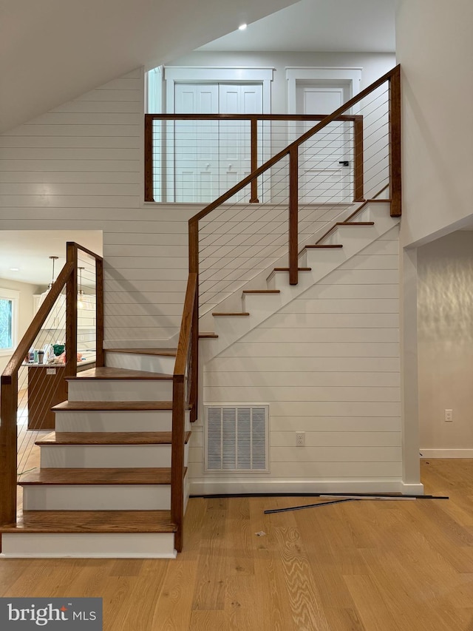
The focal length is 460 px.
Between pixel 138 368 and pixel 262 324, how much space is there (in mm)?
1238

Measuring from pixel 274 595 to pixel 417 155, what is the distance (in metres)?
3.16

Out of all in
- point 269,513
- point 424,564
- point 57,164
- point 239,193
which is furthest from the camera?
point 239,193

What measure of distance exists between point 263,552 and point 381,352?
192 centimetres

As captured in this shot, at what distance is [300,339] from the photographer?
3910 mm

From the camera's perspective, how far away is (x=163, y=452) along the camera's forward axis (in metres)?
3.25

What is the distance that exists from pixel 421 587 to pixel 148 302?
3336mm

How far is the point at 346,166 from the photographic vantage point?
211 inches

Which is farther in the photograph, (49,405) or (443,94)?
(49,405)

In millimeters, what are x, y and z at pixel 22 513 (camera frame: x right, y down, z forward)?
(-1376, 1274, 2953)

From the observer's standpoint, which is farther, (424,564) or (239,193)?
(239,193)

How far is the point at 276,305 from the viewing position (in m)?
3.88

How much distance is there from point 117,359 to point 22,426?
272cm

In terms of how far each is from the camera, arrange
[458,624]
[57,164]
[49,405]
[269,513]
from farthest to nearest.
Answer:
[49,405] → [57,164] → [269,513] → [458,624]

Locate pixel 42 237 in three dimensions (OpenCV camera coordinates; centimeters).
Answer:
(-214, -86, 507)

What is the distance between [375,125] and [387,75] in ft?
6.51

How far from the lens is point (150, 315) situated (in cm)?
470

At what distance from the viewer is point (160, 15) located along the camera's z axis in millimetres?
4078

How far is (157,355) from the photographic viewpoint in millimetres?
3936

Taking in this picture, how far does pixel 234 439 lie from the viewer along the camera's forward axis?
3.88 metres

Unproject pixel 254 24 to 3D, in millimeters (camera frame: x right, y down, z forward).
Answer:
(211, -3379, 5340)

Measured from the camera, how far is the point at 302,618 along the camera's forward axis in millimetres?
2188

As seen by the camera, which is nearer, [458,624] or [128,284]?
[458,624]
